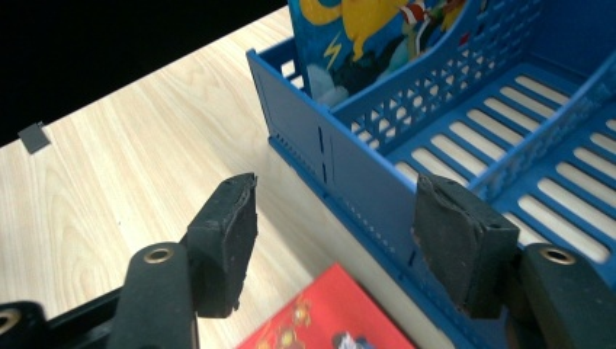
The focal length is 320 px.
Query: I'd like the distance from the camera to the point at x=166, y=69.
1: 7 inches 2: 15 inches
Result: 2: 15 inches
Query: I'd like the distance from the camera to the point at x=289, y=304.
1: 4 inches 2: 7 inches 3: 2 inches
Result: 2: 7 inches
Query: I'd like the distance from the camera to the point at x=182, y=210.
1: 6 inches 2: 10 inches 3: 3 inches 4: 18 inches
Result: 2: 10 inches
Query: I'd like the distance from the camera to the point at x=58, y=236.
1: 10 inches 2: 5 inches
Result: 1: 10 inches
